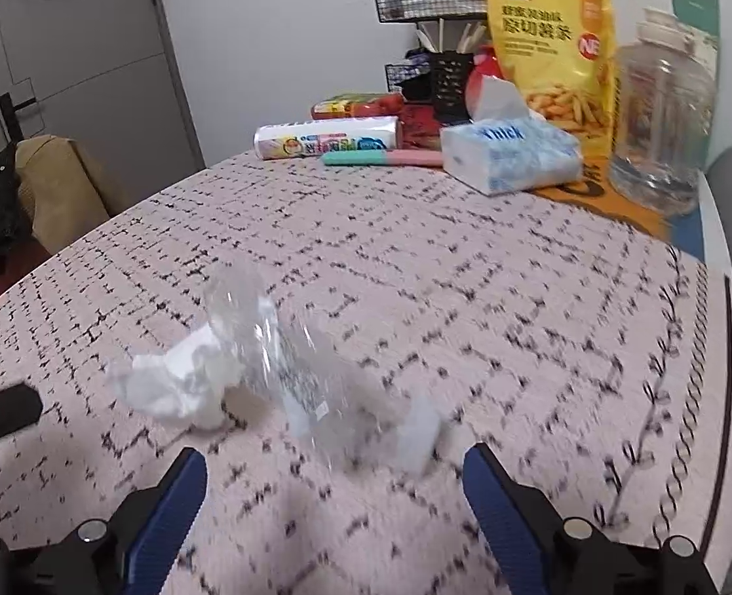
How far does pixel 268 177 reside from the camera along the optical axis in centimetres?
48.9

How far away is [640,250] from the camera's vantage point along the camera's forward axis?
0.963 feet

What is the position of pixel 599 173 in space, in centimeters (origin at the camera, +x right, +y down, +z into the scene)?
(29.9, -16.5, 43.6)

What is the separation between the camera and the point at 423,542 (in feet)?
0.452

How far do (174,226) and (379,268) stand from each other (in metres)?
0.258

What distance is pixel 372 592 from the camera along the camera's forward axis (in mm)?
122

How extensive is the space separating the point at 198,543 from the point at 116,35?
1.910 metres

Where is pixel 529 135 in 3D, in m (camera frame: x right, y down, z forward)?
(0.171, -0.171, 0.372)

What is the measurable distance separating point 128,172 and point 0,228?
1153 mm

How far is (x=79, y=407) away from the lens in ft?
0.680

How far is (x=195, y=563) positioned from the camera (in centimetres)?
13.2

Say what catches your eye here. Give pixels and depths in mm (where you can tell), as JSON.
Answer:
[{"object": "tissue pack", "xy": [513, 154], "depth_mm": 359}, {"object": "clear wrapper", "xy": [287, 364]}, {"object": "clear jar", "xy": [660, 115]}, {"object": "small white scrap", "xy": [418, 432], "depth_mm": 181}, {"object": "yellow snack bag", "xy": [556, 42], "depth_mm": 420}]

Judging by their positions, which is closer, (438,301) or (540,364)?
(540,364)

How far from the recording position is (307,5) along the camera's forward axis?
37.26 inches

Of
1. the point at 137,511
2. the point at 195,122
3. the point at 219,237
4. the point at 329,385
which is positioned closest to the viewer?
the point at 137,511

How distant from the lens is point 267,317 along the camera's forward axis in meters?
0.141

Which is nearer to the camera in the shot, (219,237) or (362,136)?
(219,237)

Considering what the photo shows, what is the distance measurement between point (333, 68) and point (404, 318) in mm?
1050
